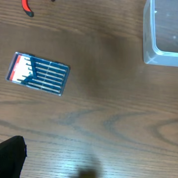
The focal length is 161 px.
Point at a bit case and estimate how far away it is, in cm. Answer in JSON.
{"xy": [38, 74], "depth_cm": 37.3}
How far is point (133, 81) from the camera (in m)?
0.393
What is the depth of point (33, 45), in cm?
38.7
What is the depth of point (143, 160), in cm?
36.3
